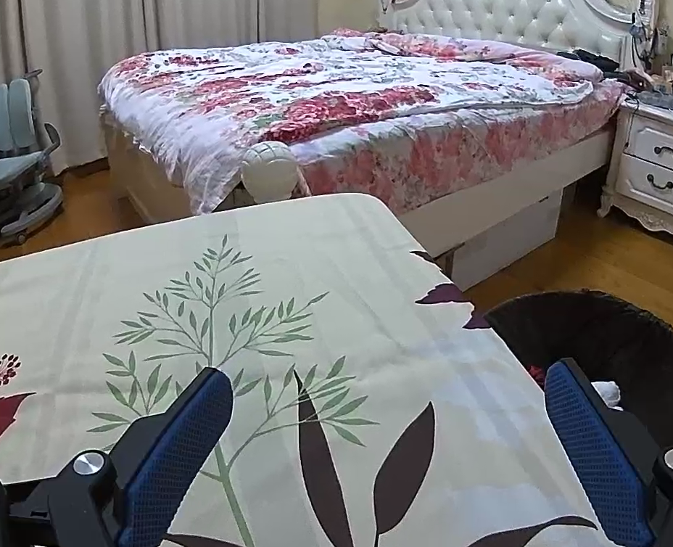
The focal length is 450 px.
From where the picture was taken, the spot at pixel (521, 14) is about 2.000 m away.
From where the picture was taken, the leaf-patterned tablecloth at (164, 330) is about 0.333 m away.
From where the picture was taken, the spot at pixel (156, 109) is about 1.112 m away.
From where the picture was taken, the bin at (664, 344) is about 0.387 m away.
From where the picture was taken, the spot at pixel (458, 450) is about 0.238 m away.
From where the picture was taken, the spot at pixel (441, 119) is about 0.952 m away.
